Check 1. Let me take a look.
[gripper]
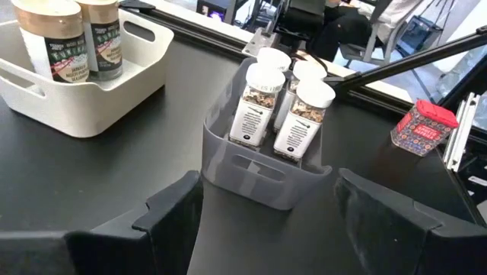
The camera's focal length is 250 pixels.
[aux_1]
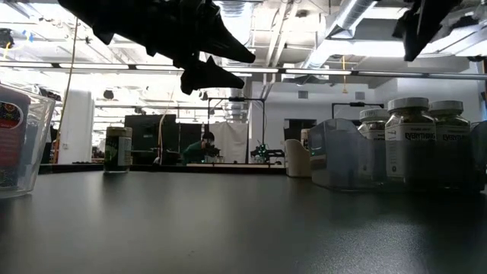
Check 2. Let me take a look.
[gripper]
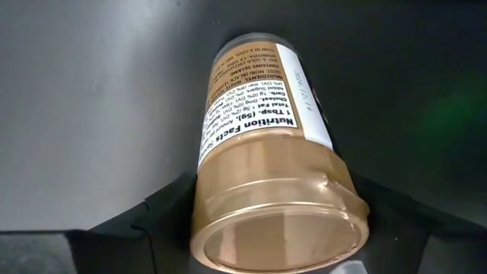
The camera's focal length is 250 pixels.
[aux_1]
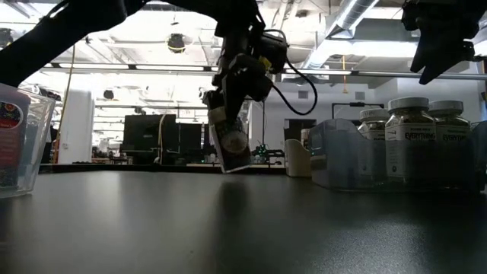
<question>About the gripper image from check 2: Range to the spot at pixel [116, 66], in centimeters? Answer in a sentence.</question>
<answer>The range from the camera to the spot at pixel [116, 66] is 16.3cm.</answer>
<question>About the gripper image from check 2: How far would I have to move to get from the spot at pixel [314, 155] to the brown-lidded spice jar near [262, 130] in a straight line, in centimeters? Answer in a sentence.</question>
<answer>The real-world distance between the spot at pixel [314, 155] and the brown-lidded spice jar near [262, 130] is approximately 1.9cm.</answer>
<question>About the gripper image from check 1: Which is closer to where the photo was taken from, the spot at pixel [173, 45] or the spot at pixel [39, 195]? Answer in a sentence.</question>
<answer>When the spot at pixel [173, 45] and the spot at pixel [39, 195] are compared by distance to the camera, the closer is the spot at pixel [39, 195].</answer>
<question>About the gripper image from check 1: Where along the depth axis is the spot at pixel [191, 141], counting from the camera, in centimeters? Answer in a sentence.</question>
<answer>The spot at pixel [191, 141] appears at a camera distance of 33.7cm.</answer>
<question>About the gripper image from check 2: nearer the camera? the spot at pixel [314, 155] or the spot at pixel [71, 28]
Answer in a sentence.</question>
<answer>Looking at the spot at pixel [314, 155] and the spot at pixel [71, 28], what sits nearer the lens is the spot at pixel [314, 155].</answer>
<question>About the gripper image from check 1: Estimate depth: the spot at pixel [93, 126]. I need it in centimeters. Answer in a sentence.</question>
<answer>The spot at pixel [93, 126] sits 28.1cm from the camera.</answer>
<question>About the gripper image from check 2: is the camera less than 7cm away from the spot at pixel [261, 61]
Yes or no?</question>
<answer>No</answer>
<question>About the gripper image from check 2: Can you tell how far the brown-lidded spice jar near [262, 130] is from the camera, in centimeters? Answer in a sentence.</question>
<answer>Relative to the camera, the brown-lidded spice jar near [262, 130] sits at a depth of 8.6cm.</answer>
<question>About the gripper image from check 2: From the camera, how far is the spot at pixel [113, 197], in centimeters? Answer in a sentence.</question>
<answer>The camera is separated from the spot at pixel [113, 197] by 21.9cm.</answer>
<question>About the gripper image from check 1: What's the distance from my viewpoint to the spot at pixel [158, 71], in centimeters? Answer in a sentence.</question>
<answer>In camera coordinates, the spot at pixel [158, 71] has a depth of 35.7cm.</answer>
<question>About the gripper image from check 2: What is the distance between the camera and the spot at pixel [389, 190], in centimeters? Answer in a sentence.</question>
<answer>The camera sees the spot at pixel [389, 190] at a depth of 8.2cm.</answer>
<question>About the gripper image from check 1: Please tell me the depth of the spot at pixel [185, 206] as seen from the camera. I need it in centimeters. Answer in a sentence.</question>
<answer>Seen from the camera, the spot at pixel [185, 206] lies at a depth of 8.0cm.</answer>
